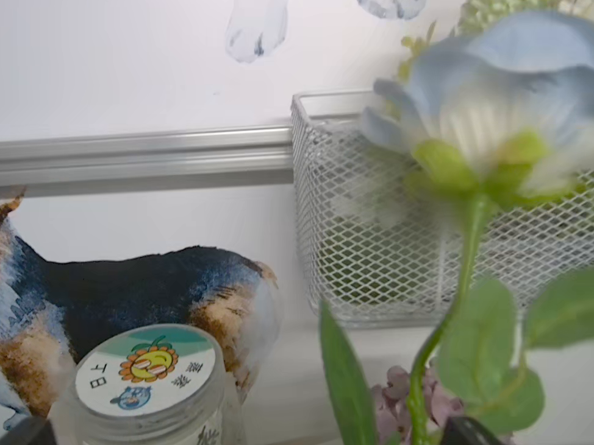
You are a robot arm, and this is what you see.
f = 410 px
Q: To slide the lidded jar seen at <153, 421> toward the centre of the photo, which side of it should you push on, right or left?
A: left
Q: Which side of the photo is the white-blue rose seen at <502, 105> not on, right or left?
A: left
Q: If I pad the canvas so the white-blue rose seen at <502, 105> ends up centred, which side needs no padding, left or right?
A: left
